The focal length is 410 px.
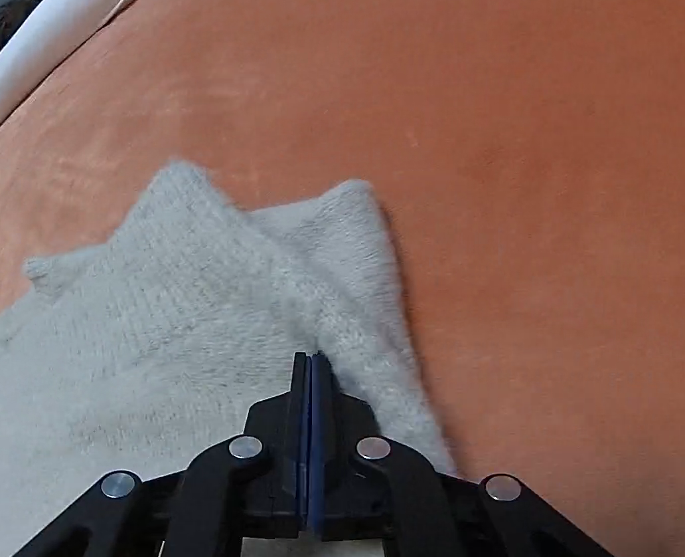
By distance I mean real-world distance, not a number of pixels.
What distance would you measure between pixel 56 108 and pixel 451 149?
552 millimetres

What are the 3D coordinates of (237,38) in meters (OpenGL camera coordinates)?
(-0.080, 0.188, -0.277)

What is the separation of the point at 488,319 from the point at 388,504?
0.07 metres

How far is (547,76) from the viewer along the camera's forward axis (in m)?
0.15

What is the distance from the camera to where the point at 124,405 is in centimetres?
14.3

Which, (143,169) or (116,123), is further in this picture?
(116,123)

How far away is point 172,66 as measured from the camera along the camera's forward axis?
30.2cm

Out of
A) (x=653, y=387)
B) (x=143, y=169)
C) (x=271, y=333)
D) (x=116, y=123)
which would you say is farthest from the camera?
(x=116, y=123)

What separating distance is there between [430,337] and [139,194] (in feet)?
0.62

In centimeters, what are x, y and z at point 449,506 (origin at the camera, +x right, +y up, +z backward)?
(2.0, -4.1, -6.4)

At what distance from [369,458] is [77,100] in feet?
1.73

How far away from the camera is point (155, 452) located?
0.423 ft

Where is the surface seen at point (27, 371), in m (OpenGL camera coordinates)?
(-0.183, -0.057, -0.185)

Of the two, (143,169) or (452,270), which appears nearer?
(452,270)

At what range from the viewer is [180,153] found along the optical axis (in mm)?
224

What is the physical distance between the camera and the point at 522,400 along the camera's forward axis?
0.352 ft

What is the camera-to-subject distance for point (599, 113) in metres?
0.14

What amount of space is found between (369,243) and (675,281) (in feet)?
0.35

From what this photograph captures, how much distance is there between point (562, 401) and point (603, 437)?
0.057ft

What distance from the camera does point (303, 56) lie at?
22.5cm

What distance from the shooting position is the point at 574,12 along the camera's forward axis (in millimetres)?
167

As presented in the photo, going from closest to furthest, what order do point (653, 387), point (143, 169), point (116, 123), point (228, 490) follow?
point (228, 490), point (653, 387), point (143, 169), point (116, 123)

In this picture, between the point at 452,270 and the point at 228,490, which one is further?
the point at 452,270
